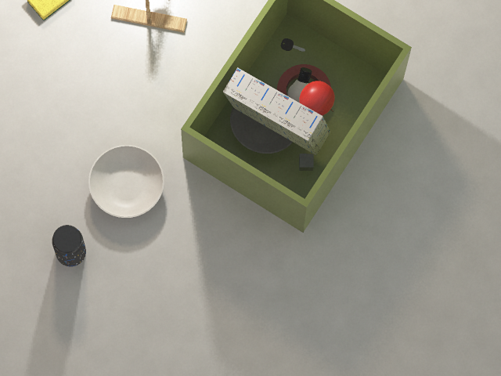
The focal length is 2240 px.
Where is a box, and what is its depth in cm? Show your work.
Location: (277, 111)
Endpoints: (227, 83), (325, 139)
Size in the image = sqrt((325 - 227)**2 + (139 - 83)**2) = 113 px
True size ~ 24.1 cm
Distance = focal length * true size / size in the image = 2240 * 24.1 / 113 = 477.7 cm
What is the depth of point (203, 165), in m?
4.680
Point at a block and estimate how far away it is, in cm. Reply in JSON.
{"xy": [306, 162], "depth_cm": 469.5}
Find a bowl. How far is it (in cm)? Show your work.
Location: (126, 181)
Endpoints: (88, 181), (163, 181)
Size in the image = 163 - 88 = 75 px
True size ~ 15.7 cm
Distance = focal length * true size / size in the image = 2240 * 15.7 / 75 = 468.9 cm
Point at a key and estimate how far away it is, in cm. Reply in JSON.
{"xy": [290, 45], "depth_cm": 478.7}
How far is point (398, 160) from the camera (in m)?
4.732
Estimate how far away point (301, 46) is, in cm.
478.9
